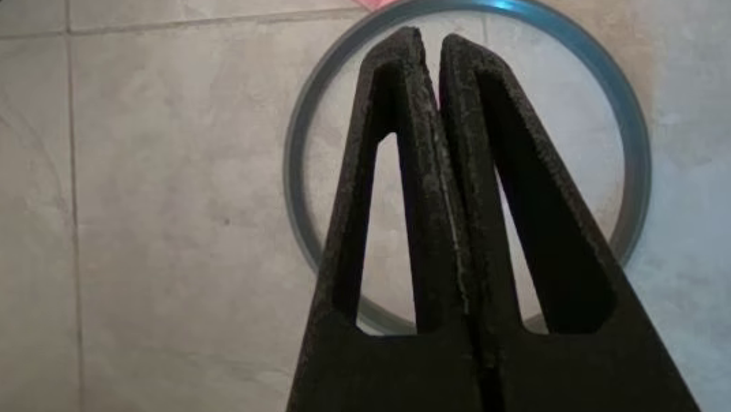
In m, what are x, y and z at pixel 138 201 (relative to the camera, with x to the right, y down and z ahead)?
(-0.164, -0.004, 0.629)

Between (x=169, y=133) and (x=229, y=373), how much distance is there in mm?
176

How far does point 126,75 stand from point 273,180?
13.4cm

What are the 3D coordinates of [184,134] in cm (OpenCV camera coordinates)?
(-13.2, -5.3, 62.8)

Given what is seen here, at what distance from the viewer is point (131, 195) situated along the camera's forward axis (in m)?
0.629

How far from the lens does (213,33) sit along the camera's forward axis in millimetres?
625

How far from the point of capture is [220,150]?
24.69 inches

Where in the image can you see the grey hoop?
[308, 149]

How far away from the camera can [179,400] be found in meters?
0.630

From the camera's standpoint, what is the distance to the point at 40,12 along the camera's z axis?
628 millimetres

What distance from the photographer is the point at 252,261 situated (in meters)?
0.627

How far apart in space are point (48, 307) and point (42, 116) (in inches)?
5.43

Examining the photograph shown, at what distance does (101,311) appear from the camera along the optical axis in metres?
0.631

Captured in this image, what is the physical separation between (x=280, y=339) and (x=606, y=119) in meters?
0.280

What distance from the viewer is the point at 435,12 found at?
61.6cm
